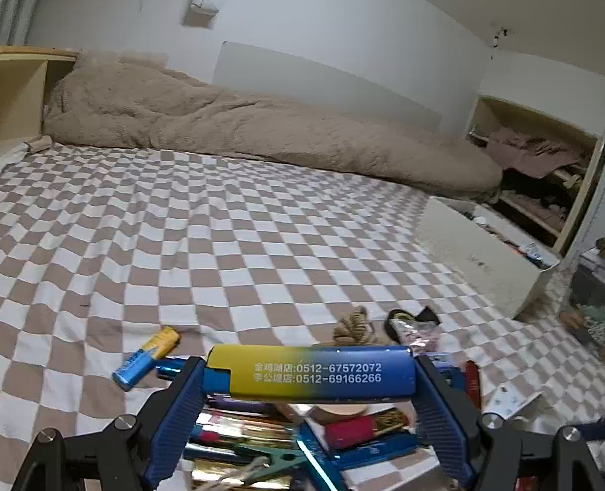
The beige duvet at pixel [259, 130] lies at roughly 944 millimetres from the camera.
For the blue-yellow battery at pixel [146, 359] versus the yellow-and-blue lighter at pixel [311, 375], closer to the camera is the yellow-and-blue lighter.
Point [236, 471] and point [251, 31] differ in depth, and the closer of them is point [236, 471].
